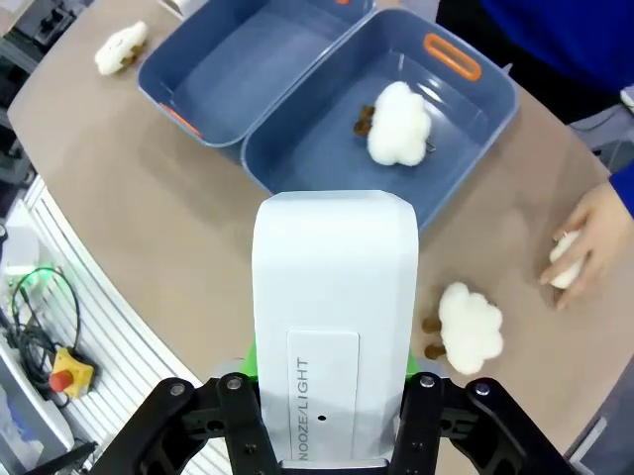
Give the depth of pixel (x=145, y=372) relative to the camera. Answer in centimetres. roughly 59.4cm
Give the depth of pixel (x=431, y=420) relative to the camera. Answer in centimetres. roughly 8.4cm
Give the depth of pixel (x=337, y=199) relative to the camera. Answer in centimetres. roughly 9.9cm
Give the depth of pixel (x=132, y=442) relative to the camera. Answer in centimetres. roughly 7.5cm
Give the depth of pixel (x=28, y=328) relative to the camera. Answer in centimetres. roughly 59.2cm
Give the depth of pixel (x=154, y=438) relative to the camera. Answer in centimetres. roughly 7.8cm
